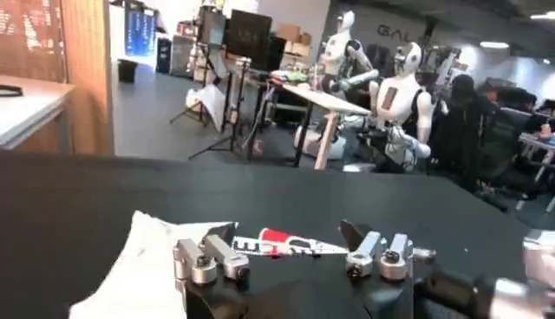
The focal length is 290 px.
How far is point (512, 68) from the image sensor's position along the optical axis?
5.33m

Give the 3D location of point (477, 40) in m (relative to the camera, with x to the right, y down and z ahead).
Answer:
(3.985, -2.446, 5.665)

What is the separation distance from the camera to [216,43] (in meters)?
2.94

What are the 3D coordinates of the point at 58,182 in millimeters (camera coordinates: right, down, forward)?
(-362, 33, 469)

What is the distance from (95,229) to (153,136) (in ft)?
8.52

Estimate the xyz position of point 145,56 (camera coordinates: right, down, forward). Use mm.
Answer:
(-2974, -2378, 6379)

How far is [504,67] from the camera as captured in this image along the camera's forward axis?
5.41 m

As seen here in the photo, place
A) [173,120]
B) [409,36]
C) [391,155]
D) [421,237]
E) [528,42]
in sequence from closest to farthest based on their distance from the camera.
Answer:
[421,237] → [391,155] → [173,120] → [528,42] → [409,36]

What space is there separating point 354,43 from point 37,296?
2956mm

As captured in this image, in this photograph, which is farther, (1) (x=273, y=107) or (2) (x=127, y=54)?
(2) (x=127, y=54)

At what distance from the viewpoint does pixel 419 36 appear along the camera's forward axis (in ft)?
19.97

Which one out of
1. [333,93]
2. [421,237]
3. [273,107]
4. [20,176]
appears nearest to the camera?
[20,176]

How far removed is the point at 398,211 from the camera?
2.103ft

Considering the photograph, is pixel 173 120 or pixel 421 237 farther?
pixel 173 120

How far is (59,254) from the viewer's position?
0.34m

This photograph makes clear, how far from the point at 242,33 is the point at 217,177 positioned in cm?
184.0

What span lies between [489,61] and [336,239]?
22.397 ft

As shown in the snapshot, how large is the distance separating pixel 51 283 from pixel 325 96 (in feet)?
6.61

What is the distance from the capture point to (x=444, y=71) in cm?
251.1

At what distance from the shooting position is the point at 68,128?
3.331 feet

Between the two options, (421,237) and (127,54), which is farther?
(127,54)

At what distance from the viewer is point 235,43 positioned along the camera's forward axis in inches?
85.69

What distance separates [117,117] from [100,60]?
8.053 ft
